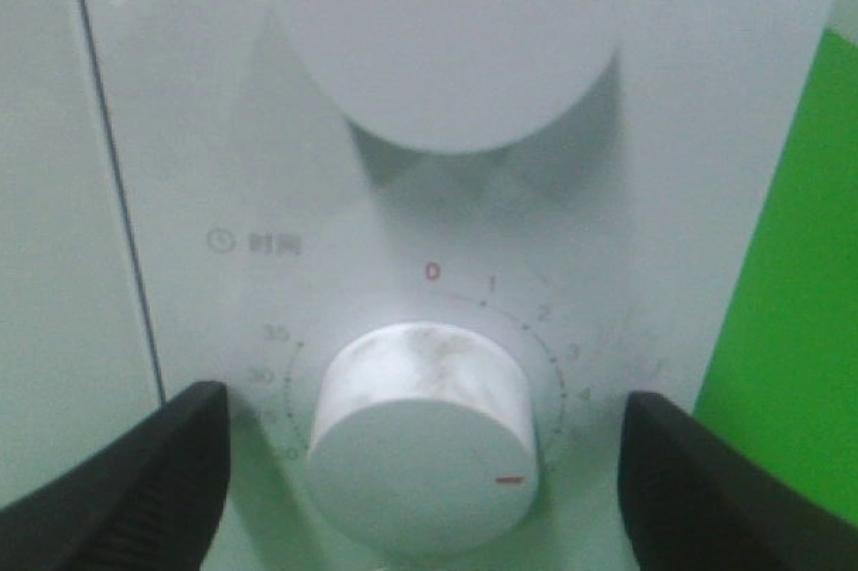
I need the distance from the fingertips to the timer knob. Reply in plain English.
About 0.5 in straight-line.
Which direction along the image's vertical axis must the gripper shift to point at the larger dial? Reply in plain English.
Looks like up.
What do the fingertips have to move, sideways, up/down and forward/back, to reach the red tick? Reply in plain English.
0.5 in to the right, 0.1 in down and 0.4 in back to reach the red tick.
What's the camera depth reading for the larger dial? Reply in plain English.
3.0 in, roughly.
